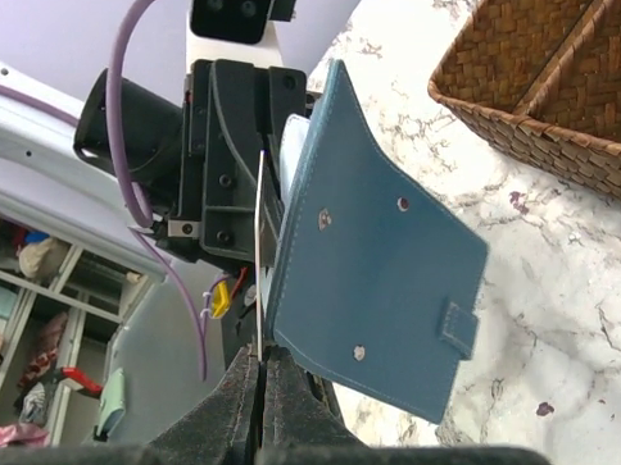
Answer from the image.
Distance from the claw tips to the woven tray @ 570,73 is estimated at 22.8 cm.
